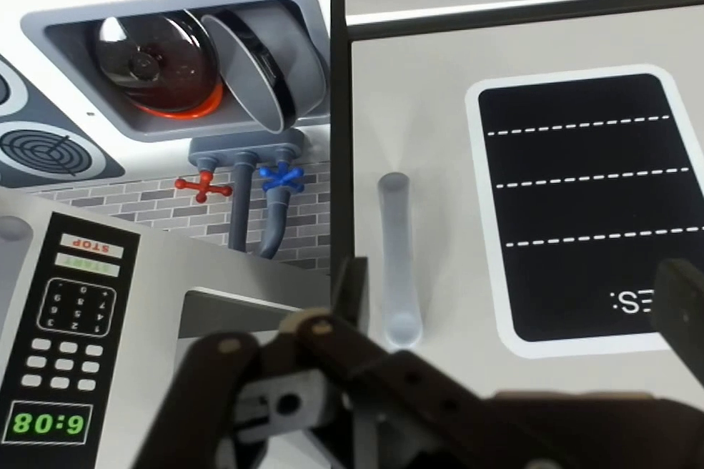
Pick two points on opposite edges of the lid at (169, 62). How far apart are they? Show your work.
True span ≈ 11.4 cm
Opposite edges: (101, 69), (216, 58)
Span in pixels = √((216 - 101)² + (69 - 58)²) = 116 px
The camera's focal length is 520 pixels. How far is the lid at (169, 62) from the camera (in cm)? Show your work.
Depth = focal length · true span / span in pixels = 520 · 11.4 / 116 = 51.1 cm
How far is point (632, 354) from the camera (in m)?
0.260
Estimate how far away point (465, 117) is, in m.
0.331
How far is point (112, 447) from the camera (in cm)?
27.4
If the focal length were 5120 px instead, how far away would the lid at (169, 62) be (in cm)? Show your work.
Depth = focal length · true span / span in pixels = 5120 · 11.4 / 116 = 503.2 cm
